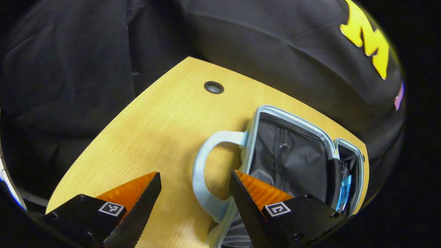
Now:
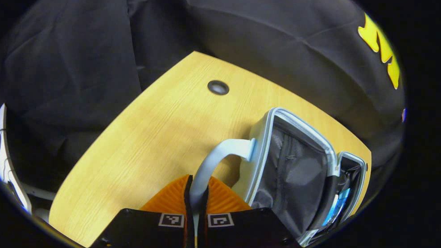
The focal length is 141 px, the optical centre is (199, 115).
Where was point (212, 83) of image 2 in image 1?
[208, 84]
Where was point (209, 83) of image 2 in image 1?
[205, 84]
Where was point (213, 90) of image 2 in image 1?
[209, 90]
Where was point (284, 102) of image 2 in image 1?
[275, 100]
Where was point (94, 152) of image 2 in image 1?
[93, 148]
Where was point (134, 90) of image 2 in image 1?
[128, 96]
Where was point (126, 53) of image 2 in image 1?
[122, 58]
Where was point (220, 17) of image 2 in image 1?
[213, 24]
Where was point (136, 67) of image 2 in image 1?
[132, 73]
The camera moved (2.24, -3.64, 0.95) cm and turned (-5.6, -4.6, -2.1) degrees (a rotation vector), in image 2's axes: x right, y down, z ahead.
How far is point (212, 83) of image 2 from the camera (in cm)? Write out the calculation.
Same point in image 1: (208, 84)
Lens distortion: too large to triangulate
Depth ≈ 33.2 cm
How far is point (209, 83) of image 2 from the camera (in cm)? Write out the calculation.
Same point in image 1: (205, 84)
Lens distortion: too large to triangulate
Depth ≈ 33.0 cm
